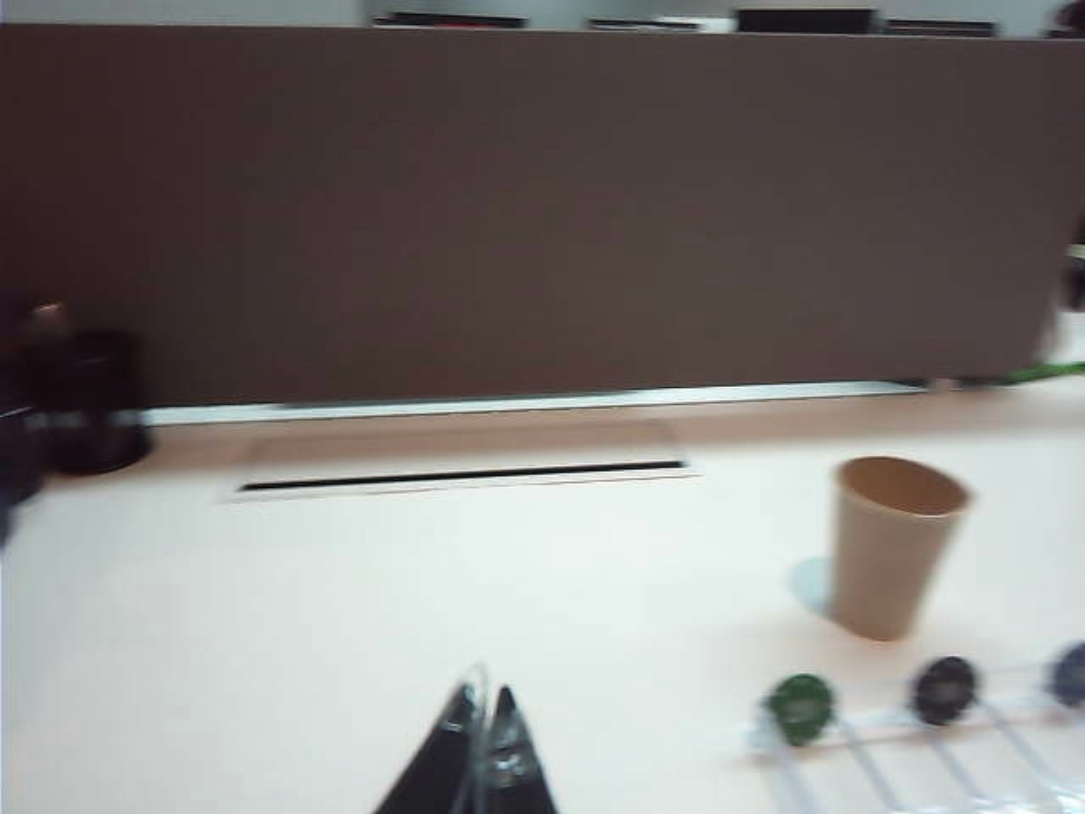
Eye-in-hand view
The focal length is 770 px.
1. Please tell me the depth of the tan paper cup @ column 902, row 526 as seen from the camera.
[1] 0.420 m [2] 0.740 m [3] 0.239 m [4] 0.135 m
1
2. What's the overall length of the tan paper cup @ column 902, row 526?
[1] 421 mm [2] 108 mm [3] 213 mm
2
